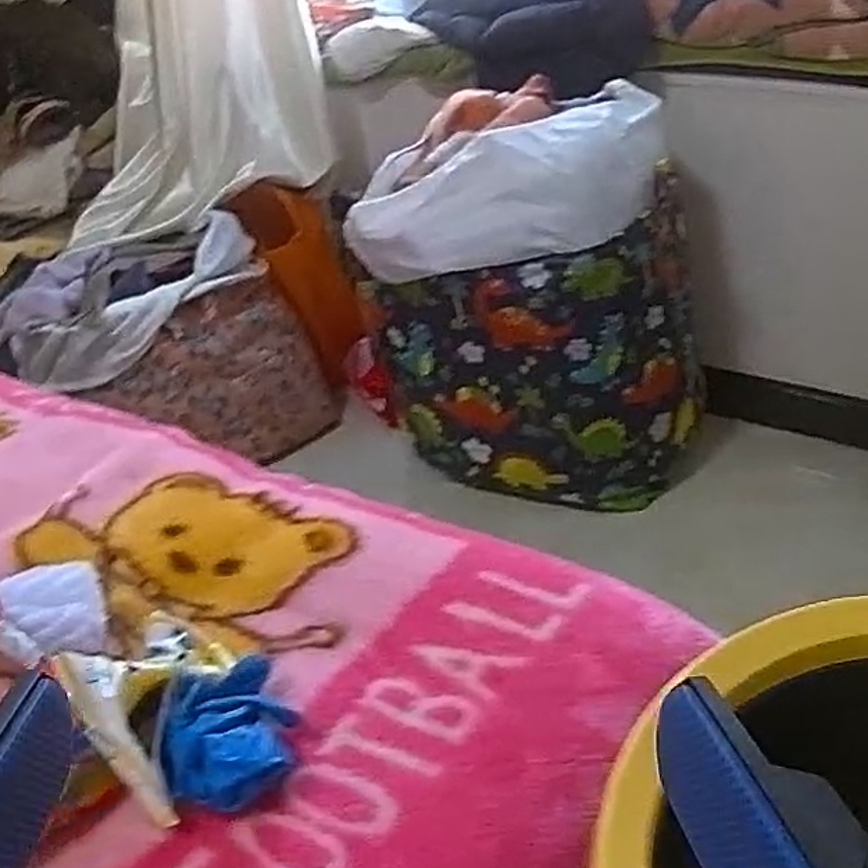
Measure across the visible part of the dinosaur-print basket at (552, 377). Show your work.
Actual span ≈ 51.2 cm
Opposite edges: (406, 428), (692, 321)
Span in the image = √((692 - 406)² + (428 - 321)²) = 305 px
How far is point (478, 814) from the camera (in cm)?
29.9
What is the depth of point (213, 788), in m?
0.30
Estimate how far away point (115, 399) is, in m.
1.45
